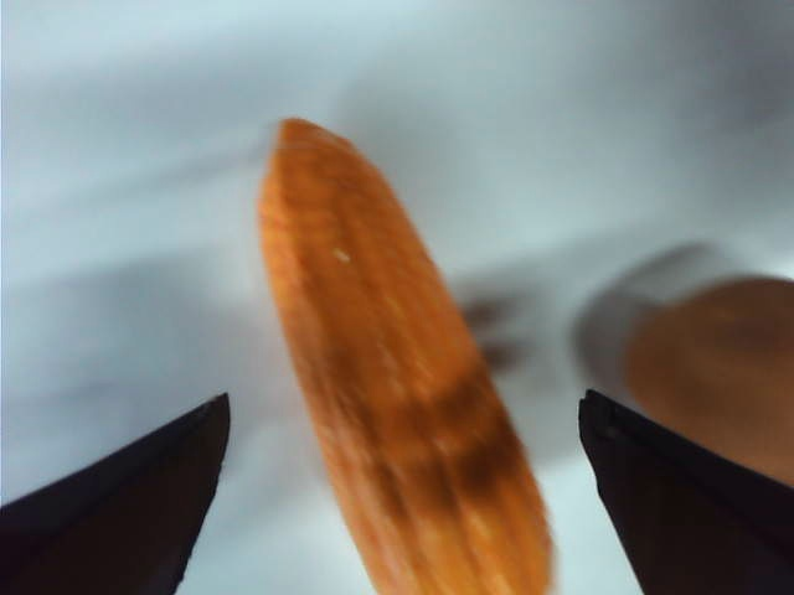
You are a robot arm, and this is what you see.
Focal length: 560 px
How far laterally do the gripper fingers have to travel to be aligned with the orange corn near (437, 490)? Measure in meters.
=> right by 0.007 m
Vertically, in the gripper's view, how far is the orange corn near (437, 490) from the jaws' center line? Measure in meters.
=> down by 0.009 m
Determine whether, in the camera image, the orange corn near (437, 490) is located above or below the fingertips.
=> below
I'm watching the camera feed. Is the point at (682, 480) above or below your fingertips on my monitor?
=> below
